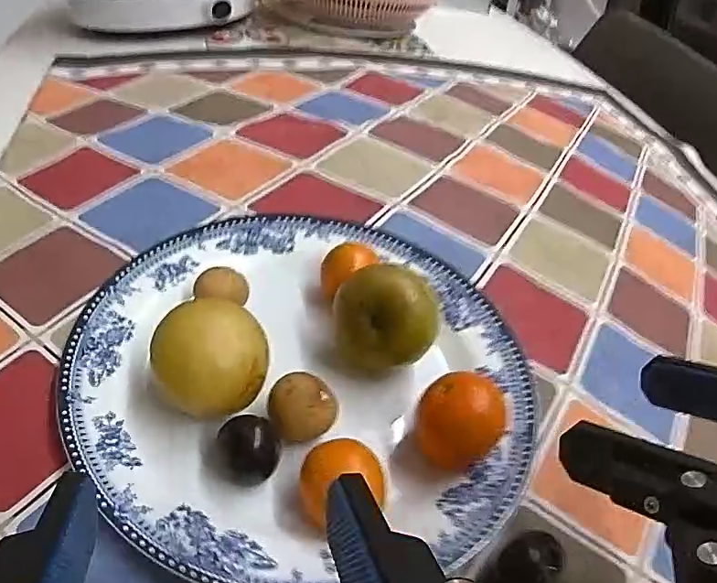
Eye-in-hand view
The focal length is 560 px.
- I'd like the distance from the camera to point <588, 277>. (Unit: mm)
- ~363 millimeters
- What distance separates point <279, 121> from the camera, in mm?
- ~452 millimeters
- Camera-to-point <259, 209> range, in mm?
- ~352 millimeters
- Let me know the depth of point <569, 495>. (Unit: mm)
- ~234 millimeters
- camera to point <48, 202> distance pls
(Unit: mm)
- ~328 millimeters
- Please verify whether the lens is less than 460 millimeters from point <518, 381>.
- Yep
